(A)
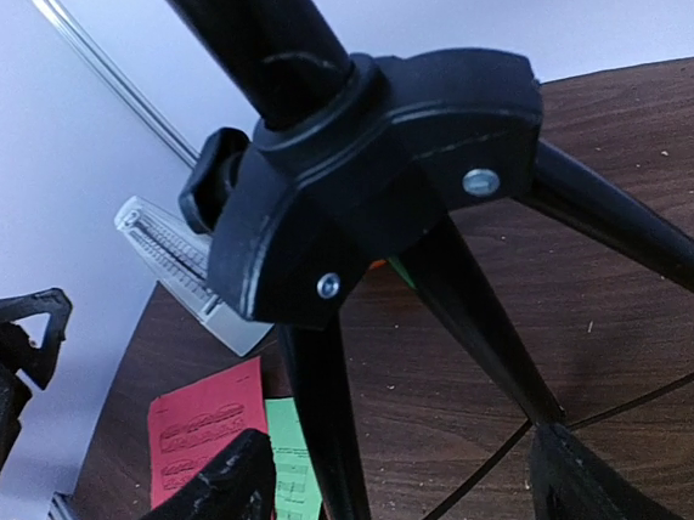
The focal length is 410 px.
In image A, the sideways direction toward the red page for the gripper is left.
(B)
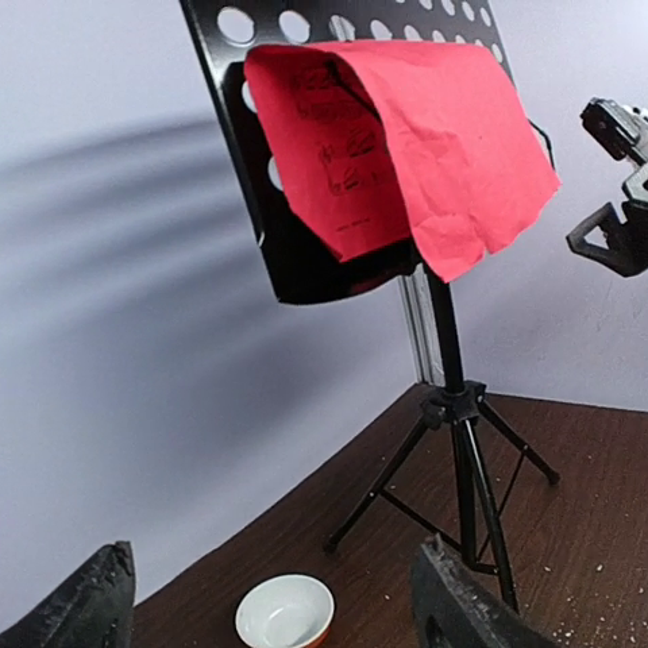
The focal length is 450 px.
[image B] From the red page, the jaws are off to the left as seen in the photo.
